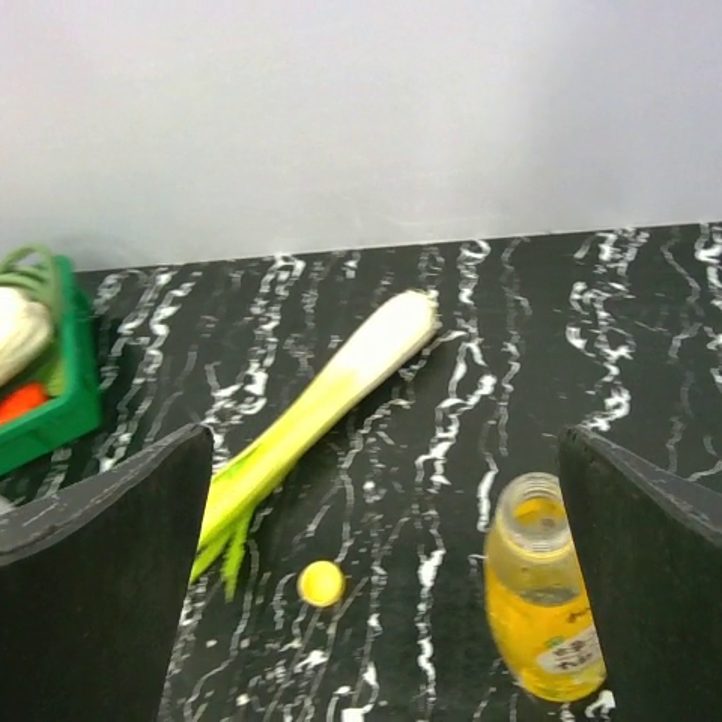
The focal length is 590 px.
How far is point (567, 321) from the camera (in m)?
0.527
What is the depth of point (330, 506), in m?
0.473
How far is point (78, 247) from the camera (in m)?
0.730
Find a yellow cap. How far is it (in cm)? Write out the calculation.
Pixel: (322, 579)
Edges: (298, 584), (343, 584)
Span in pixels = 343 − 298 = 45 px
True span ≈ 3.4 cm
Depth = focal length × true span / span in pixels = 590 × 3.4 / 45 = 44.6 cm
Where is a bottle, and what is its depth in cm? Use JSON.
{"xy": [536, 600], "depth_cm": 24.0}
